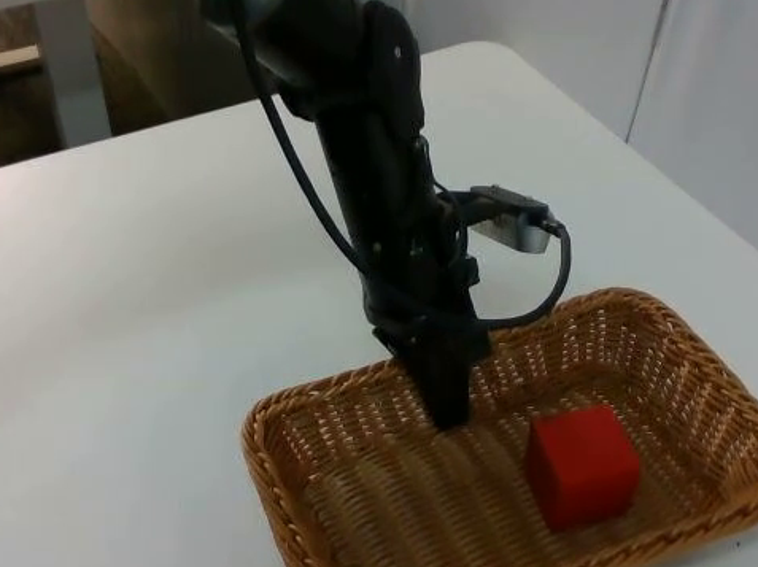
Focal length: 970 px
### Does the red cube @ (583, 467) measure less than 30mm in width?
no

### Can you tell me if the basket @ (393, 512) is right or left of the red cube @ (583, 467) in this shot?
left

